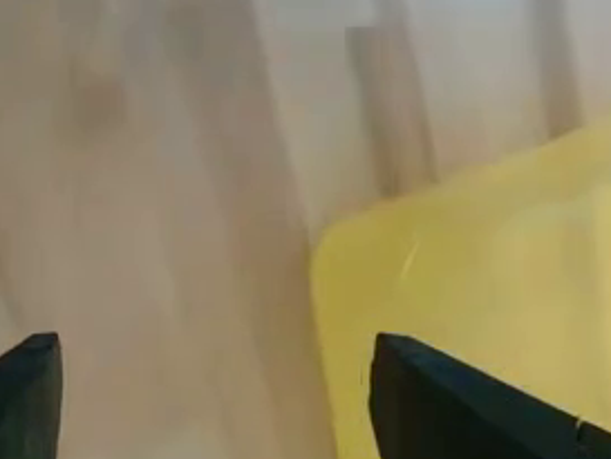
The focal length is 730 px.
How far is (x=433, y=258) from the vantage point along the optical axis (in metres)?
0.255

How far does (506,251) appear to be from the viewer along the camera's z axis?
0.908ft

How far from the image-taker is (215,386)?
0.684ft

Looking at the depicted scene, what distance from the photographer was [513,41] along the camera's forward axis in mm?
266

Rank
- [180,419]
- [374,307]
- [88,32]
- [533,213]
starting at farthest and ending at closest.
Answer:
[533,213] > [374,307] > [180,419] > [88,32]

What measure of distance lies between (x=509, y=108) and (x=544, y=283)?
0.068 metres

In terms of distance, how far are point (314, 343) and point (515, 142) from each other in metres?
0.105

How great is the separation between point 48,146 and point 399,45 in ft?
0.383

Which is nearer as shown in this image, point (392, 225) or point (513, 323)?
point (392, 225)

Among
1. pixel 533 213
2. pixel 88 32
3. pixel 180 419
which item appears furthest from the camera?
pixel 533 213

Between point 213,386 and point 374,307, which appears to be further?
point 374,307

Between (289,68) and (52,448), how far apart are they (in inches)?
5.64

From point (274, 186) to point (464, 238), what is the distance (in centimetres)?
8.1

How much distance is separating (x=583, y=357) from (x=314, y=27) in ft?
0.588

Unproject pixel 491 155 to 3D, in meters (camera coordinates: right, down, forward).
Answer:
(0.062, -0.025, 0.266)

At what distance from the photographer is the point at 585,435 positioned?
0.261ft

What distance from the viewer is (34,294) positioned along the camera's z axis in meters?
0.172

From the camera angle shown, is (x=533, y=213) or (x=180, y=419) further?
(x=533, y=213)

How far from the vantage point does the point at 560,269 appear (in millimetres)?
296

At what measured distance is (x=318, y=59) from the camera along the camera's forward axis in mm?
217

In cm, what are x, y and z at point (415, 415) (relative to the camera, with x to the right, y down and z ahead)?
(1.3, 2.3, 9.5)

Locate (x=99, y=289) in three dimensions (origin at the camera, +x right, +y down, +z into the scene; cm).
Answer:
(-5.3, 1.6, 18.3)

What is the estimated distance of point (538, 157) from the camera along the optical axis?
281mm
